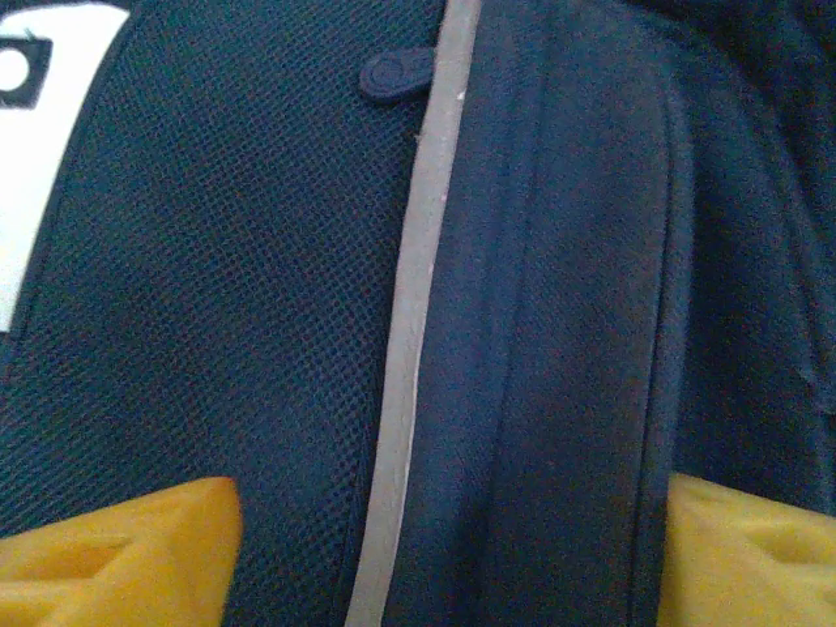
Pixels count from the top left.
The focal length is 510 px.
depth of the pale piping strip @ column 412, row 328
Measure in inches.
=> 4.1 inches.
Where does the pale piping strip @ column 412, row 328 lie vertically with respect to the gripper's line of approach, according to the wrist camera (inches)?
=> Up 1.0 inches.
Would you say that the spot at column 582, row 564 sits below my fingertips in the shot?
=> Yes.
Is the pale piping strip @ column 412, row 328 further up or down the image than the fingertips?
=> Up.
